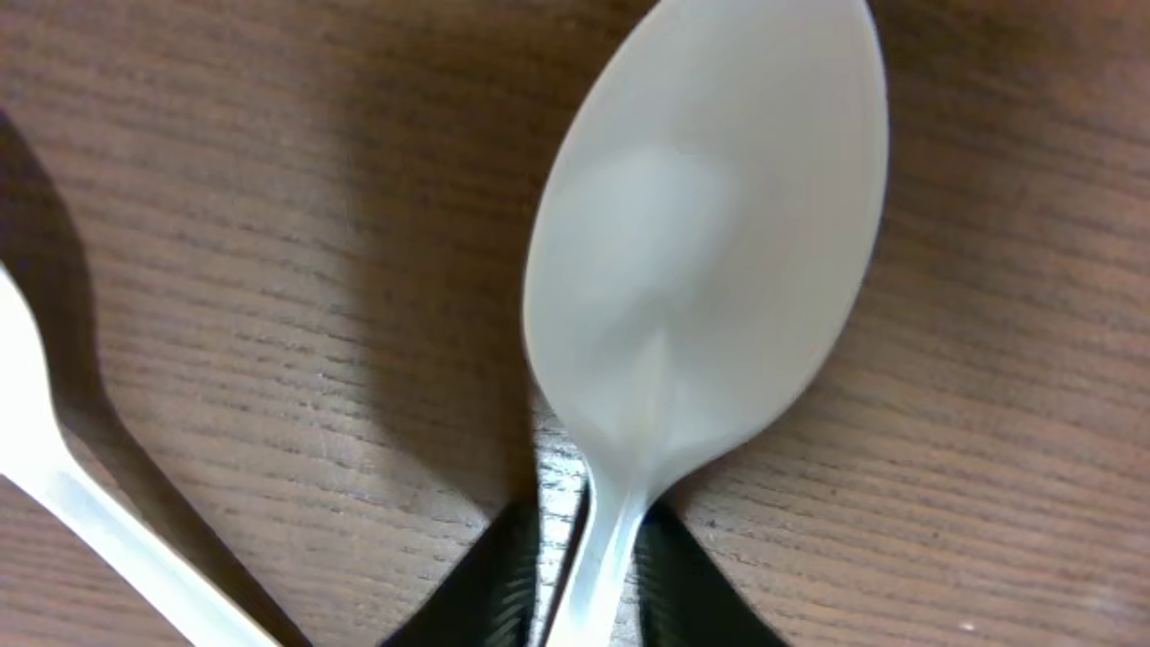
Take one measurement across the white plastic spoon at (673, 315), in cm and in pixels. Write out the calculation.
Real size ≈ 4.1 cm
Opposite edges: (528, 281), (827, 352)
Size in pixels = sqrt((827 - 528)^2 + (352 - 281)^2) = 307 px
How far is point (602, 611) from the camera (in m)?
0.101
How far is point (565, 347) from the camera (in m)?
0.079
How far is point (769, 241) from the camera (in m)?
0.071
